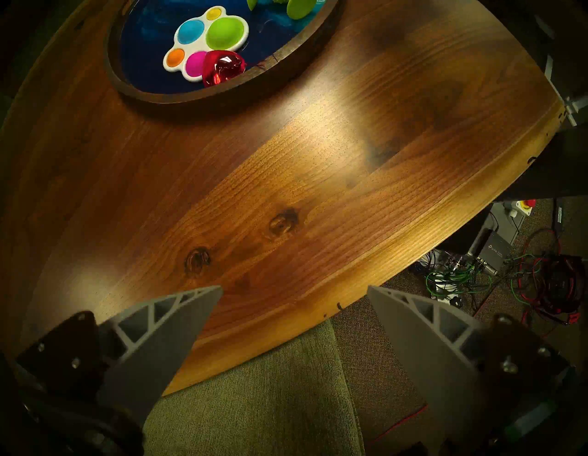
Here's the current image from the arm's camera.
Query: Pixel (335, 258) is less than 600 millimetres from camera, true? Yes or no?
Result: Yes
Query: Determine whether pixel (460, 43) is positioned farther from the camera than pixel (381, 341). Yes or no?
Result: No
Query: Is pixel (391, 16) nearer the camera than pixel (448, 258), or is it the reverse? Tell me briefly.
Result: Pixel (391, 16) is nearer.
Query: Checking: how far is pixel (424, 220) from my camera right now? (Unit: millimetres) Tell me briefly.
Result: Approximately 288 millimetres.
